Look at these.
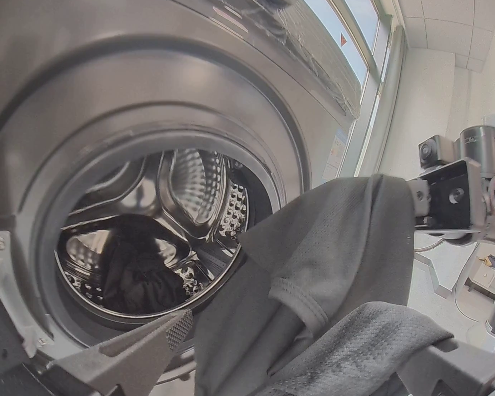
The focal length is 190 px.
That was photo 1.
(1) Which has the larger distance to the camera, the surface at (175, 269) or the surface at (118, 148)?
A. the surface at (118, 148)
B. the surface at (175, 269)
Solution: B.
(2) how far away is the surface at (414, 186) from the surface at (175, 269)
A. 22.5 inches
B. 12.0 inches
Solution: A.
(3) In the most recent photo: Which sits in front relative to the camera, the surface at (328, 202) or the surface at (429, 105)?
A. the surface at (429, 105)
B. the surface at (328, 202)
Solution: B.
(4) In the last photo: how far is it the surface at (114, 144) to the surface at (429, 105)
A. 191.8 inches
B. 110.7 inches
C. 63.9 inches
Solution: B.
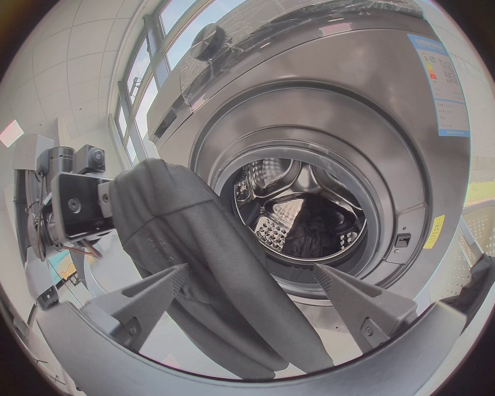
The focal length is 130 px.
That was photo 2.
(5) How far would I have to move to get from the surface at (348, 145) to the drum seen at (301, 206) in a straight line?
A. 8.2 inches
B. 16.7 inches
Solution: B.
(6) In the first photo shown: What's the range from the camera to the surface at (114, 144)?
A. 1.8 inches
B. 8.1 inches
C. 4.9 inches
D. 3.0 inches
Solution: C.
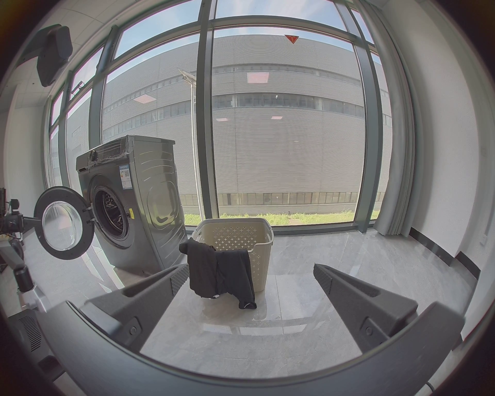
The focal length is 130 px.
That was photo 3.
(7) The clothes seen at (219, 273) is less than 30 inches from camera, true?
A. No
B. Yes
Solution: B.
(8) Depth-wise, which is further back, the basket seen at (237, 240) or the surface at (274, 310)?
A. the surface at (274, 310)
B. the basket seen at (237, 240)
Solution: B.
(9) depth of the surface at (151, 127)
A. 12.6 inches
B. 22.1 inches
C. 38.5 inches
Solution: C.
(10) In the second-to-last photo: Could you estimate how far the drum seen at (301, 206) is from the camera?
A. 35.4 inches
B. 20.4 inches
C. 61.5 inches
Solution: B.
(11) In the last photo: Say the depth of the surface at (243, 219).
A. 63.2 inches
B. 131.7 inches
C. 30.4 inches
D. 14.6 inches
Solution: C.
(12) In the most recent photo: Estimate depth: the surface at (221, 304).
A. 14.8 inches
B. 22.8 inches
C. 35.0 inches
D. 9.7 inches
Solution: B.
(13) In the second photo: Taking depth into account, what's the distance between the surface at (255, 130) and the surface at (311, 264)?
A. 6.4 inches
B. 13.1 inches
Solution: B.
